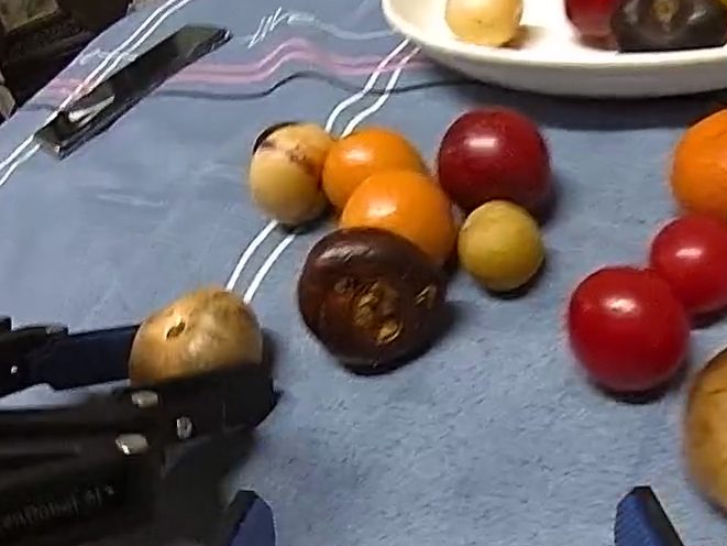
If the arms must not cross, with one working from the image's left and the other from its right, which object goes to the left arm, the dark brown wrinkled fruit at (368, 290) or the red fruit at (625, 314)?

The dark brown wrinkled fruit

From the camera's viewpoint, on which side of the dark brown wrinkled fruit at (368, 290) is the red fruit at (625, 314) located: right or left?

Right

